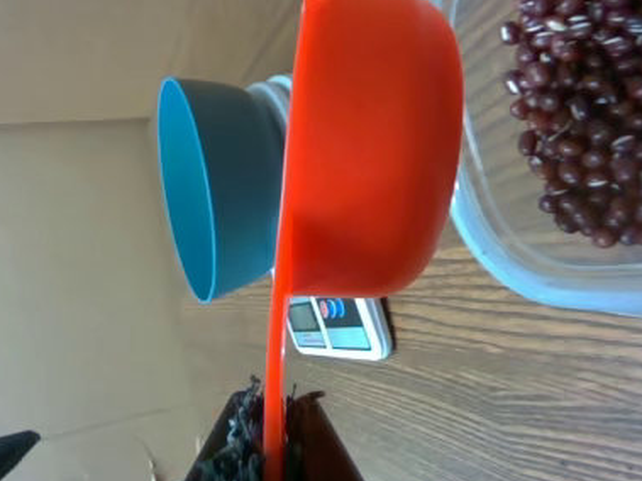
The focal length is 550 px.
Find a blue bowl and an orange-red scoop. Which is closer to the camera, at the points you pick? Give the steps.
Blue bowl: at (219, 132), depth ≈ 33.8 cm
Orange-red scoop: at (373, 136), depth ≈ 9.4 cm
Depths: 9.4 < 33.8
Answer: orange-red scoop
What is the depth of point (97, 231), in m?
1.18
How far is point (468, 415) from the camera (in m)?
0.30
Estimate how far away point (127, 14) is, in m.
0.75
